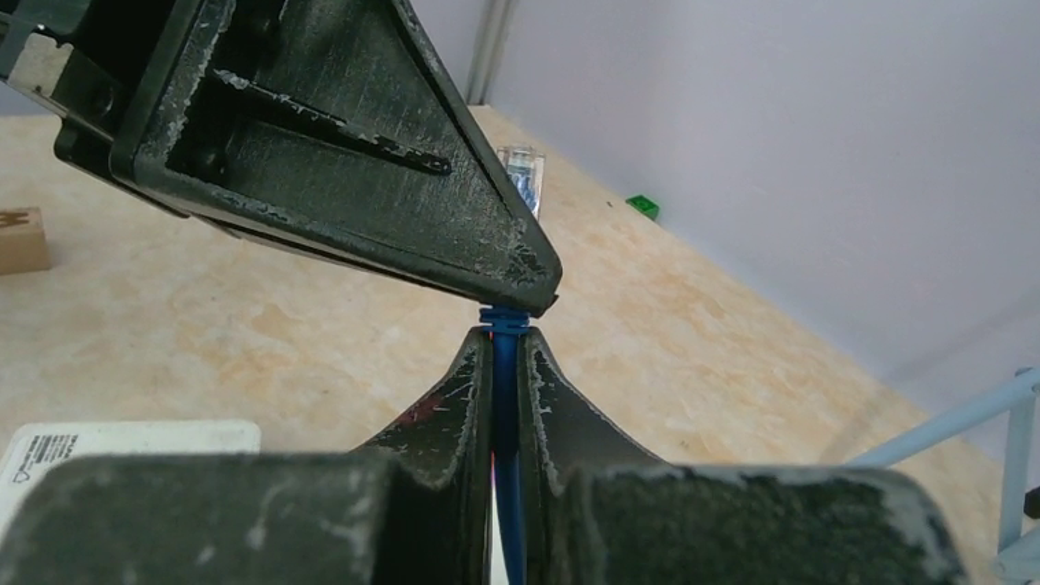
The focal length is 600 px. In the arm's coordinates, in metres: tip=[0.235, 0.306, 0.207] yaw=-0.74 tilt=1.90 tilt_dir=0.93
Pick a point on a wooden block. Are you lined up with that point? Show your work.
Wooden block: pixel (11, 231)
Going straight down, the gripper lands: below the image
Error right in the image ≈ -0.272 m
Error up in the image ≈ 0.201 m
Image right, in the arm's axes = (cos(yaw), sin(yaw)) = (cos(-0.74), sin(-0.74)) = (0.738, -0.674)
Image up, in the arm's axes = (-sin(yaw), cos(yaw)) = (0.674, 0.738)
Move = error right × image right + error up × image up = -0.272 × (0.738, -0.674) + 0.201 × (0.674, 0.738) = (-0.065, 0.332) m
Target = tip + move = (0.235, 0.306) + (-0.065, 0.332) = (0.170, 0.638) m
Length of the move = √((-0.065)² + 0.332²) = 0.338 m
Lined up (within 0.02 m)? 0.338 ≥ 0.02, so no
